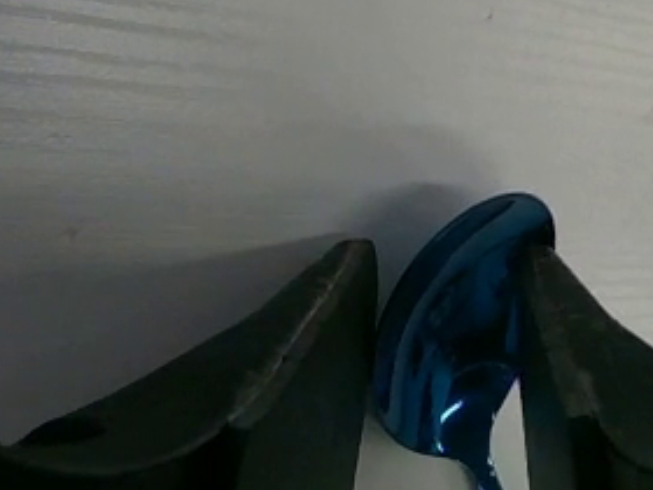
| viewer distance to the spot at pixel (x=3, y=96) (centimeters) | 12.5 |
| camera proximity the spot at pixel (x=495, y=243) vs the spot at pixel (x=574, y=169) | spot at pixel (x=495, y=243) |
| the spot at pixel (x=406, y=17) vs the spot at pixel (x=327, y=481) nearer | spot at pixel (x=327, y=481) |
| the spot at pixel (x=92, y=484) z distance from camera (centimeters) | 4.9 |
| the spot at pixel (x=462, y=276) depth estimate (centimeters) | 14.2 |
| 3D dist the spot at pixel (x=92, y=484) to the spot at pixel (x=462, y=276) (centimeters) | 9.9 |
| direct distance the spot at pixel (x=327, y=481)–the spot at pixel (x=495, y=243) (centimeters) | 4.7 |
